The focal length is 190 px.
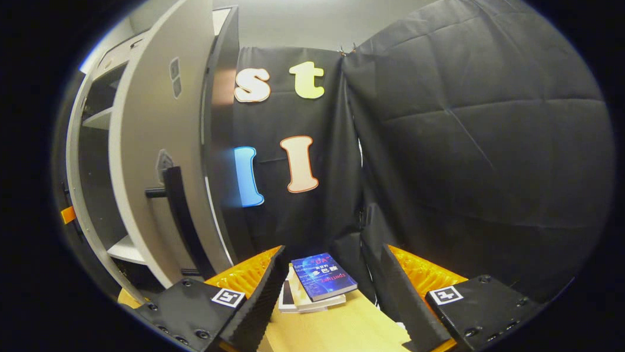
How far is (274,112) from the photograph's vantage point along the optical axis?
901 millimetres

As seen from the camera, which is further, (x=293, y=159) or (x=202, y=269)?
(x=293, y=159)

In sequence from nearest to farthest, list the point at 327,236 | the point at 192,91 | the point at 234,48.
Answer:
the point at 192,91, the point at 234,48, the point at 327,236

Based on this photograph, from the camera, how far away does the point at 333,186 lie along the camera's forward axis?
3.404ft

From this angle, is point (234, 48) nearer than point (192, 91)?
No

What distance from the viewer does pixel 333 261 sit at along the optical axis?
27.49 inches

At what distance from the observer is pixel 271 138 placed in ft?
2.977

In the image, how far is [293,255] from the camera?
3.294 feet

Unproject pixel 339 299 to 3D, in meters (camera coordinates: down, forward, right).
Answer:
(0.491, 0.523, 0.076)

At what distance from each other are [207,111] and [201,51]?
6.96 inches

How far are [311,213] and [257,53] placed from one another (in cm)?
108.0

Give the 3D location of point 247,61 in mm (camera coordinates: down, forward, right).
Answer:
(-704, 810, -384)

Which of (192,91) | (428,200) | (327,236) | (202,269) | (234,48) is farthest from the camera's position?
(327,236)

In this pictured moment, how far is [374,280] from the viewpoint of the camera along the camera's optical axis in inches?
37.12

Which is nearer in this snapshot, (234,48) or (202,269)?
(202,269)

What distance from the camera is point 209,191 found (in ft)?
1.055

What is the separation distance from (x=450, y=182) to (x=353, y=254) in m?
0.760

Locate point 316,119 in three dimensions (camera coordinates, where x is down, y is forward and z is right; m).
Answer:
(-0.344, 0.981, 0.015)

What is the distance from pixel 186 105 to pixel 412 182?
2.536 ft

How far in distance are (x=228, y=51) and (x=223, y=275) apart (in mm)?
549

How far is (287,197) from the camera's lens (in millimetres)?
966

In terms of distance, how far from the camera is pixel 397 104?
642 millimetres

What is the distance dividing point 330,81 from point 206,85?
2.882 feet
